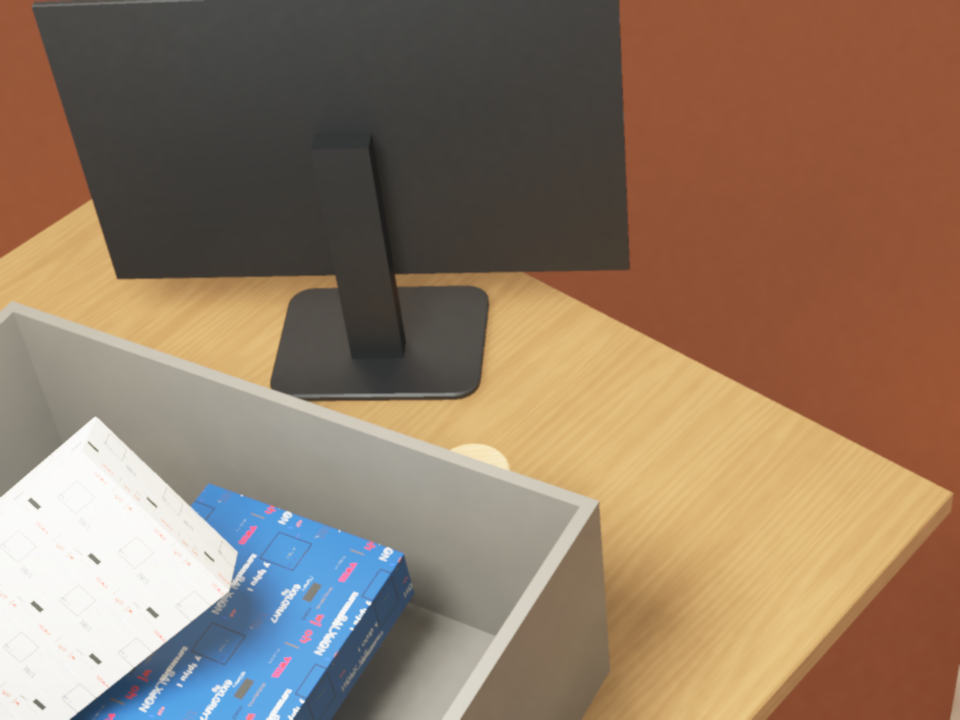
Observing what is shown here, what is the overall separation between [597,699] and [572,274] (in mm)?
1600

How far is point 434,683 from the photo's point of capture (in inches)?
58.06

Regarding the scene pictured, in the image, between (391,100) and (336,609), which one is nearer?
(336,609)

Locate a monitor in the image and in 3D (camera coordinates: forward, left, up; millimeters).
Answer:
(351, 162), at (1597, 121, 186)

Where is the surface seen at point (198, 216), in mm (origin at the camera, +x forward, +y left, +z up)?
(1692, 280, 143)

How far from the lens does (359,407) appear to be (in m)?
1.736

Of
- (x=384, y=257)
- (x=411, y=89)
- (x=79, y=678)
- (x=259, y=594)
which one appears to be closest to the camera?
(x=79, y=678)

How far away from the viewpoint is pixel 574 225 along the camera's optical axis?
1662 mm

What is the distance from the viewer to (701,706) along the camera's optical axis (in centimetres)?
143.6

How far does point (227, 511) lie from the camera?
1.466 meters

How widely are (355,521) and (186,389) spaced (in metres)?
0.188

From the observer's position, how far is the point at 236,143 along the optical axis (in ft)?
5.332

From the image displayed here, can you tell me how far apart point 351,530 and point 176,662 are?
0.217 metres

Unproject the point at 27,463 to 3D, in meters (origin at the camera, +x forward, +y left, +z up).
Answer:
(1.632, 0.435, -0.099)

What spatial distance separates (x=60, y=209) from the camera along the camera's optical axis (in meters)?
3.263

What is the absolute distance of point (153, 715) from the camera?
132.8 centimetres

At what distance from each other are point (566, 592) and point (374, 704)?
0.249 metres

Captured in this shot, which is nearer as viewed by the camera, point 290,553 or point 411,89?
point 290,553
